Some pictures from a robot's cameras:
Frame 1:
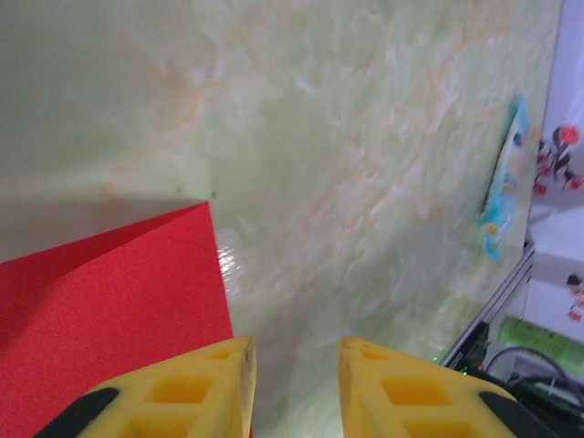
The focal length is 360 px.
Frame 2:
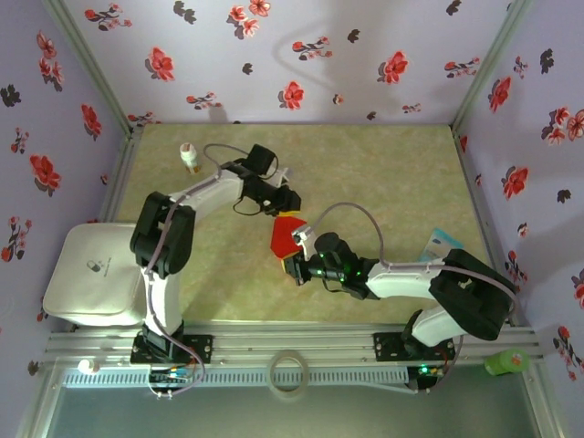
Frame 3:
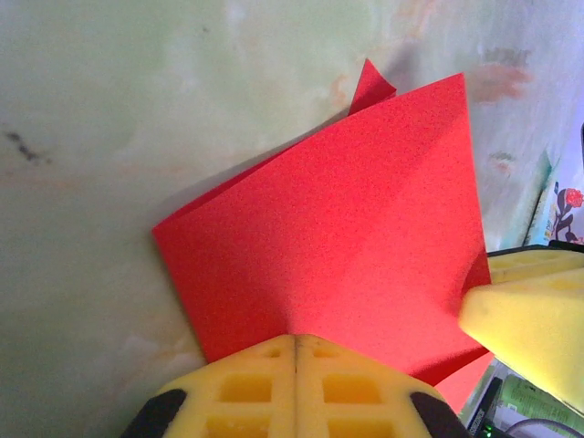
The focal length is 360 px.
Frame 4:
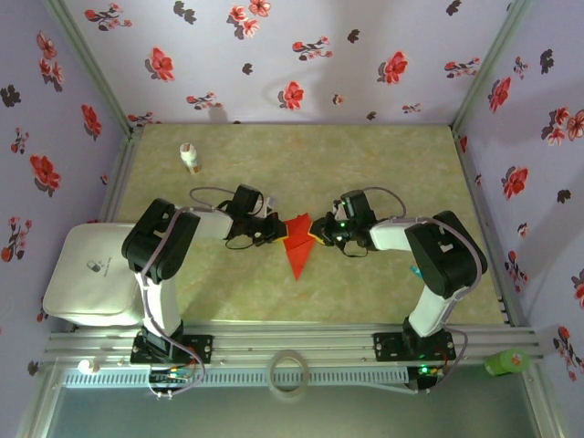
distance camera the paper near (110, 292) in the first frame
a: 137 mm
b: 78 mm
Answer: a
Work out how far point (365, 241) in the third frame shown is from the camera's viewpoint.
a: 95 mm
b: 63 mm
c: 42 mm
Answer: a
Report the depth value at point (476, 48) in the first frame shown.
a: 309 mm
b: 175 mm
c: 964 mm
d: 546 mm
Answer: a
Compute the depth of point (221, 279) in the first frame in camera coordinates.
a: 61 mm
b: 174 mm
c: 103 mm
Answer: b
